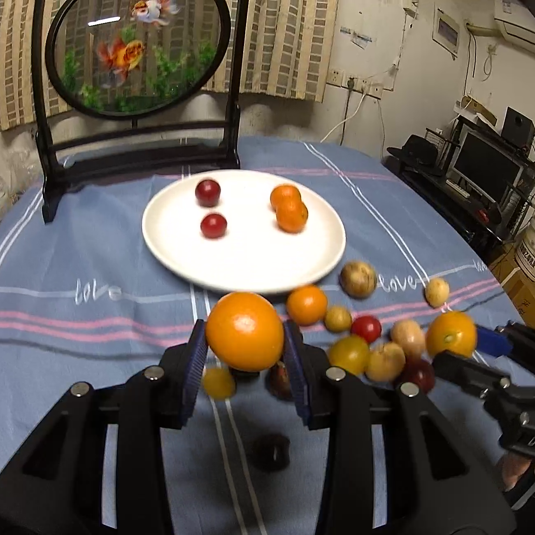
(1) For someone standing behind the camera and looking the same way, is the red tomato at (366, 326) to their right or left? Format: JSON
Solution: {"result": "right"}
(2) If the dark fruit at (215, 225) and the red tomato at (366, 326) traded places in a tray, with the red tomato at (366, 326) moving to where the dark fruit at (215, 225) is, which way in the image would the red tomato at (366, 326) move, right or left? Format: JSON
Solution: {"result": "left"}
